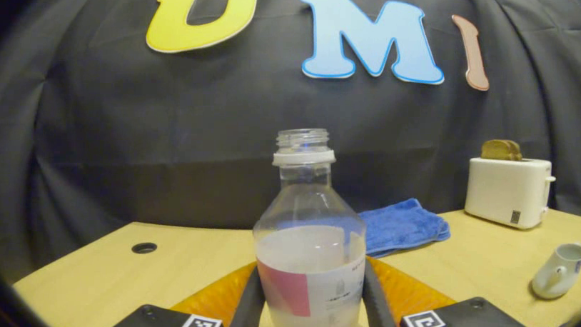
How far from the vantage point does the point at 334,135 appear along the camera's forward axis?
47.2 cm

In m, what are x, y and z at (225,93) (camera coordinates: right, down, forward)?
(-0.144, -0.173, 0.463)

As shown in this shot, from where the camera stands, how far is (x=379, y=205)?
1.640ft

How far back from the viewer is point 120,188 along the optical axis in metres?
0.485

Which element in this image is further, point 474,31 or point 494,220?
point 474,31

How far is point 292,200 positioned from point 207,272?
12.48 inches

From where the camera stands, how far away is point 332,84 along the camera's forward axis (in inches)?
18.23

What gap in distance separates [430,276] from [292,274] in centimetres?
29.0

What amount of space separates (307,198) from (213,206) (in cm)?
44.8

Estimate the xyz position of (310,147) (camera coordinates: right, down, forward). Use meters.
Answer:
(0.009, -0.008, 0.105)

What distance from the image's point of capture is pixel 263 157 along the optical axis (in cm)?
47.8

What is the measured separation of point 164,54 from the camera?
0.449m

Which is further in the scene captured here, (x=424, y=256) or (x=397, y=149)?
(x=397, y=149)

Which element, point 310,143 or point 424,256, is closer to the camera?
point 310,143

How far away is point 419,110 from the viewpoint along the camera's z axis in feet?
1.540

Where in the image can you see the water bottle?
(310, 256)

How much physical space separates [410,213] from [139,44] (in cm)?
84.7

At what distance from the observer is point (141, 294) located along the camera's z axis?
0.228 meters
